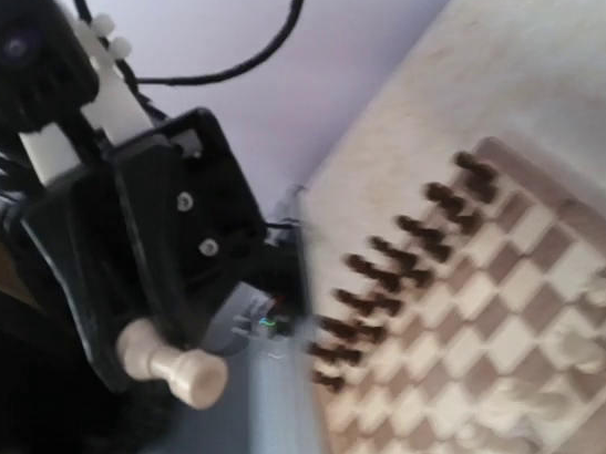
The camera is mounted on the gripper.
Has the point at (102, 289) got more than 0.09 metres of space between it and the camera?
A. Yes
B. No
A
